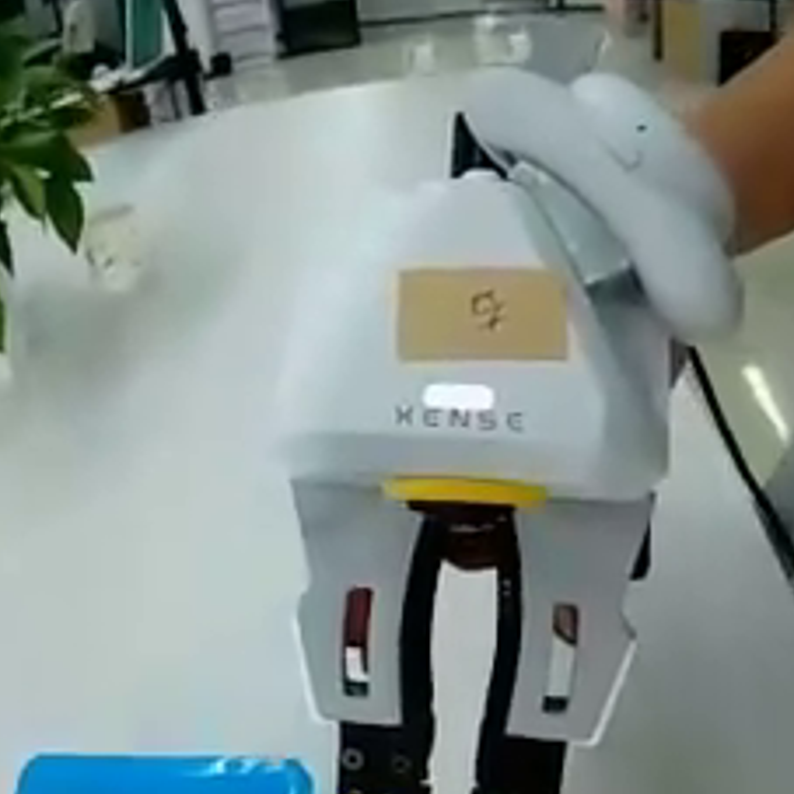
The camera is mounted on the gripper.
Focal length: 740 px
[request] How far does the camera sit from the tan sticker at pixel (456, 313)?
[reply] Around 0.109 meters.
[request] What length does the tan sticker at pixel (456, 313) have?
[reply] Around 0.025 meters.
